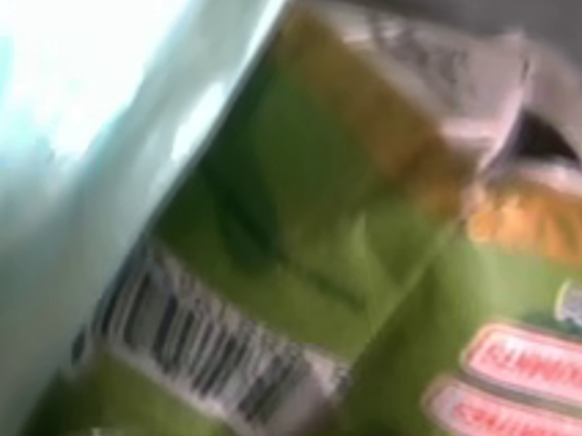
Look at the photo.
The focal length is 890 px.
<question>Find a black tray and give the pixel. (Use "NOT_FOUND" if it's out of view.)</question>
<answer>NOT_FOUND</answer>
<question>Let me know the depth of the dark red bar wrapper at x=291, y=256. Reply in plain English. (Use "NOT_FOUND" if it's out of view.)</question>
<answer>NOT_FOUND</answer>
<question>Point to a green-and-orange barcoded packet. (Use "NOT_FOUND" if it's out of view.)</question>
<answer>x=462, y=412</answer>
